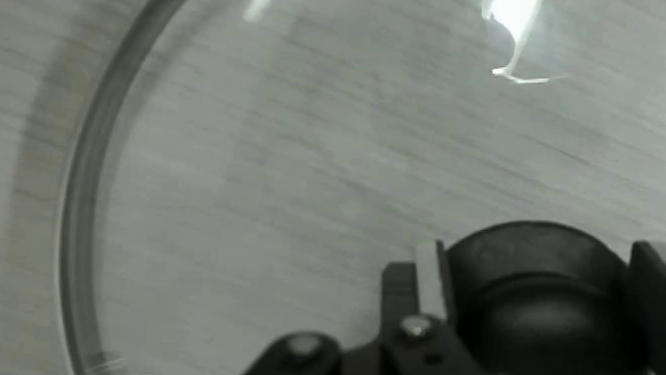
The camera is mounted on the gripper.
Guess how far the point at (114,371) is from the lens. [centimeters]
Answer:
23.7 cm
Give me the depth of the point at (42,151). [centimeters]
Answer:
22.3 cm
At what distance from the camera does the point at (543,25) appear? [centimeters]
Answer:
21.3 cm
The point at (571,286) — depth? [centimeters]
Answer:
14.8 cm
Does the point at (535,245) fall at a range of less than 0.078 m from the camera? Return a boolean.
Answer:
False
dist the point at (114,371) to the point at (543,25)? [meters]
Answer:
0.169 m
